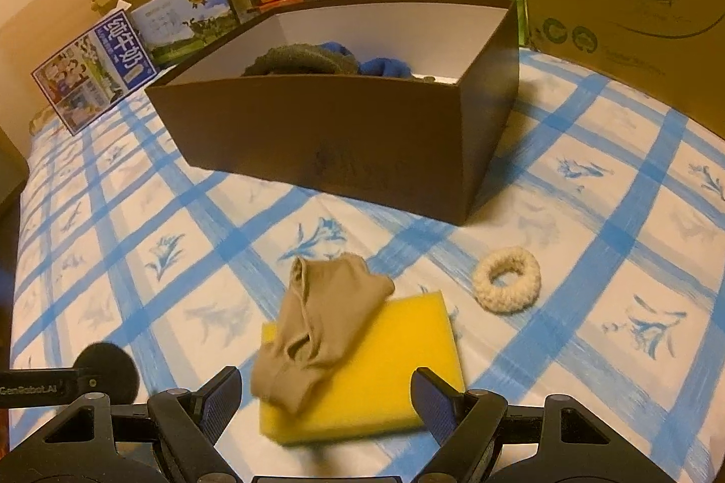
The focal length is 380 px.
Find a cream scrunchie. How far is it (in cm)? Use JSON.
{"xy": [518, 295], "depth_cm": 21.3}
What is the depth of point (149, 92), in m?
0.338
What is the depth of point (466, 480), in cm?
5.8
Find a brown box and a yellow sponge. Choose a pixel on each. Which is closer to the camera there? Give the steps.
Brown box: at (412, 146), depth ≈ 23.2 cm
Yellow sponge: at (365, 397), depth ≈ 18.4 cm
Comparison: 18.4 < 23.2
Closer to the camera: yellow sponge
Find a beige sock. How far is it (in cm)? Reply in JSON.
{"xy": [331, 300], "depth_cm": 20.4}
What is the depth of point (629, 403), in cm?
16.0
